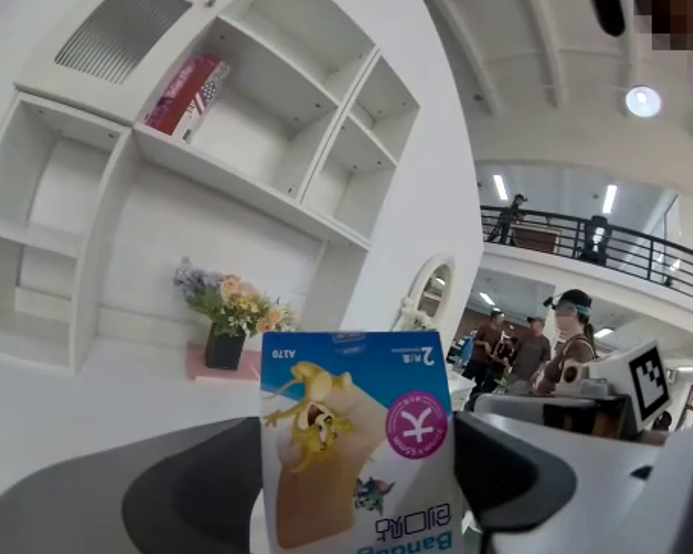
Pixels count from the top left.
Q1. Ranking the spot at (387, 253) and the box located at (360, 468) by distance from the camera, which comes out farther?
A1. the spot at (387, 253)

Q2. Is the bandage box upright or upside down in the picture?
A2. The bandage box is upside down.

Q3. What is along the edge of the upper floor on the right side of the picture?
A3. It is a black railing.

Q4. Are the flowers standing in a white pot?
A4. No, the flowers are in a black pot.

